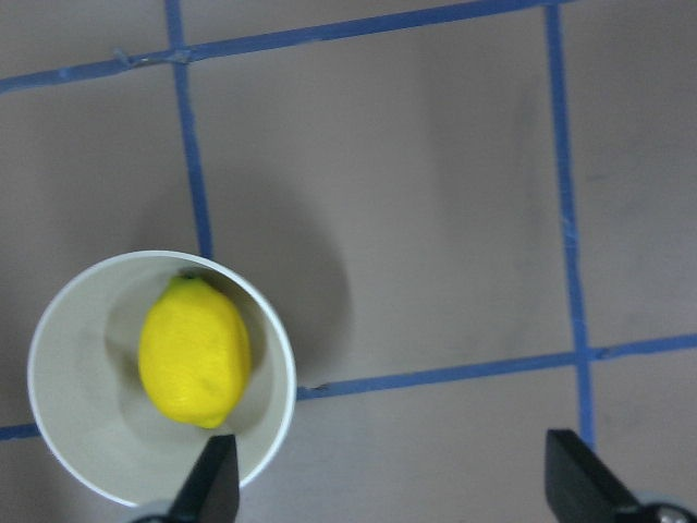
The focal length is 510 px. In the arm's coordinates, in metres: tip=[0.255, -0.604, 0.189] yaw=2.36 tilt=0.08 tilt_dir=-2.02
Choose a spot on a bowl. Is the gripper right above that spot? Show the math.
Bowl: pixel (98, 420)
Spot straight below the gripper: (376, 336)
Offset right in the image ≈ -0.176 m
Offset up in the image ≈ -0.043 m
Image right, in the arm's axes = (cos(yaw), sin(yaw)) = (cos(2.36), sin(2.36)) = (-0.710, 0.704)
Image up, in the arm's axes = (-sin(yaw), cos(yaw)) = (-0.704, -0.710)
Move = offset right × image right + offset up × image up = -0.176 × (-0.710, 0.704) + (-0.043) × (-0.704, -0.710) = (0.155, -0.093) m
Goal = tip + move = (0.255, -0.604) + (0.155, -0.093) = (0.410, -0.697) m
Length of the move = √(0.155² + (-0.093)²) = 0.181 m
Lined up (within 0.02 m)? 0.181 ≥ 0.02, so no
